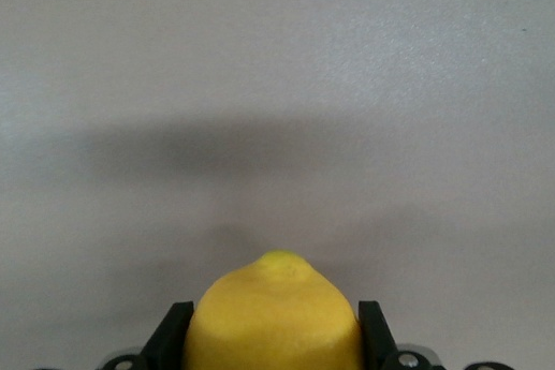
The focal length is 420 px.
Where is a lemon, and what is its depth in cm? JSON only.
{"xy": [273, 348], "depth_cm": 11.9}
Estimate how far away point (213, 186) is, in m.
0.206
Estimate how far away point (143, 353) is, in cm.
11.8
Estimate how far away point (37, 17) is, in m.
0.195
